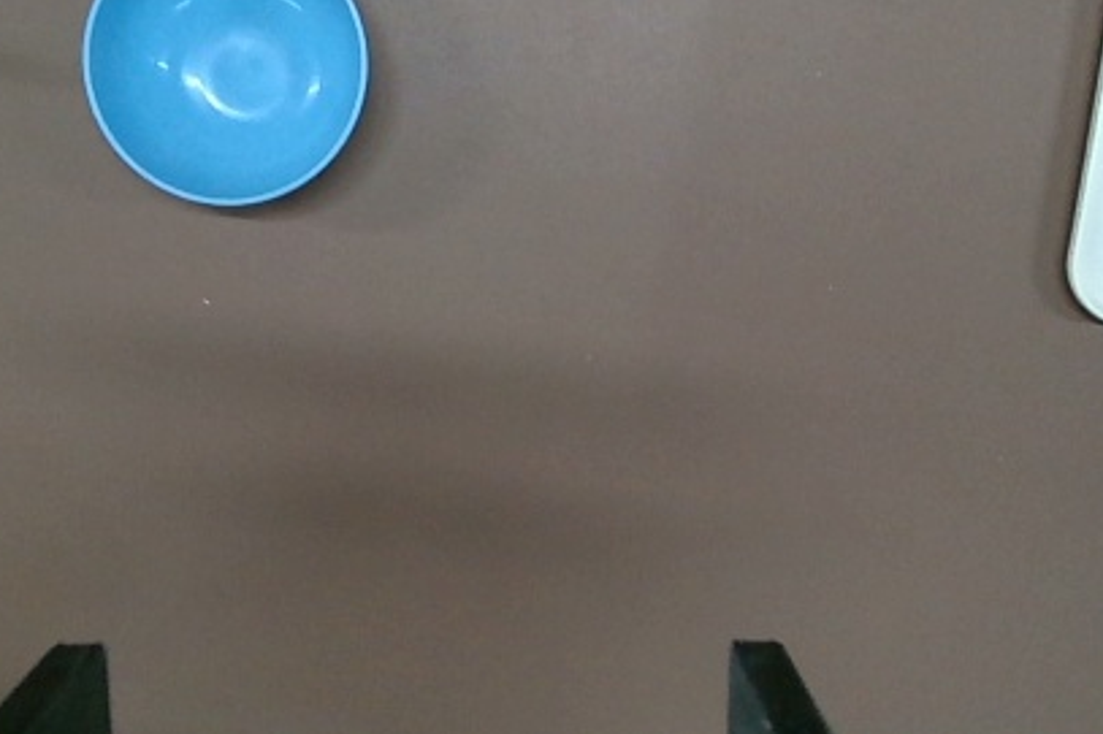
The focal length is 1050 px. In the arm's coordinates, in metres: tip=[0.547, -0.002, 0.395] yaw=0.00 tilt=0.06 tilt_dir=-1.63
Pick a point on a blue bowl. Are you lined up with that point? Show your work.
Blue bowl: pixel (223, 44)
Where the gripper would land: (472, 272)
Error right in the picture ≈ -0.122 m
Error up in the picture ≈ 0.121 m
Picture right, in the arm's axes = (cos(yaw), sin(yaw)) = (cos(0.00), sin(0.00)) = (1.000, 0.000)
Picture up, in the arm's axes = (-sin(yaw), cos(yaw)) = (0.000, 1.000)
Move = error right × picture right + error up × picture up = -0.122 × (1.000, 0.000) + 0.121 × (0.000, 1.000) = (-0.122, 0.121) m
New position = tip + move = (0.547, -0.002) + (-0.122, 0.121) = (0.425, 0.119) m
Length of the move = √((-0.122)² + 0.121²) = 0.172 m
Lined up (within 0.02 m)? 0.172 ≥ 0.02, so no
